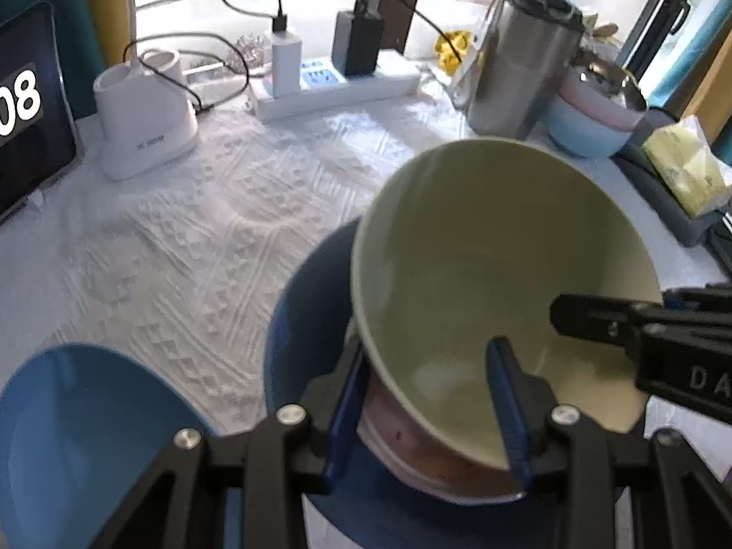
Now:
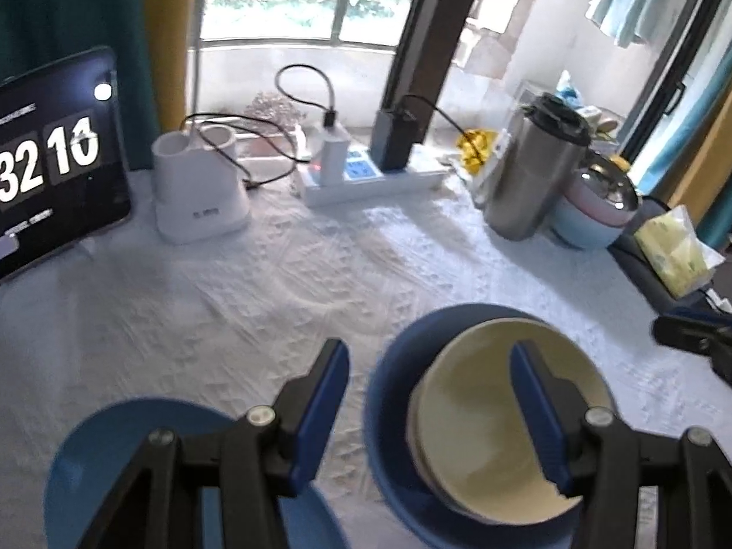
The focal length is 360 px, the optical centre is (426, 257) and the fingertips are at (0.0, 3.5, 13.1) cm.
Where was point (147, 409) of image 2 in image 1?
[72, 359]
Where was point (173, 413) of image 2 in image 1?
[100, 363]
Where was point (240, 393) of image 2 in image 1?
[171, 333]
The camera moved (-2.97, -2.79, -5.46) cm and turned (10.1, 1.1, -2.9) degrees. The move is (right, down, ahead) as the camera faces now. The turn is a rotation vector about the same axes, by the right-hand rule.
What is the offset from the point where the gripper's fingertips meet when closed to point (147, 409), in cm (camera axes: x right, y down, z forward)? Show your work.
In image 1: (72, 359)
Lens distortion: too large to triangulate
Estimated depth ≈ 14.5 cm
Right of the camera ≈ -16.0 cm
Down from the camera ≈ 8.7 cm
From the fingertips = (right, down, depth) − fingertips = (-16.0, 8.7, 14.5) − (0.0, 3.5, 13.1) = (-16.0, 5.2, 1.4) cm
Between the fingers? no
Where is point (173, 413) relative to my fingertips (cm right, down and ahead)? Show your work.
In image 1: (100, 363)
Lens distortion: too large to triangulate
Estimated depth ≈ 15.3 cm
Right of the camera ≈ -14.4 cm
Down from the camera ≈ 8.9 cm
From the fingertips = (right, down, depth) − fingertips = (-14.4, 8.9, 15.3) − (0.0, 3.5, 13.1) = (-14.4, 5.4, 2.2) cm
Between the fingers? no
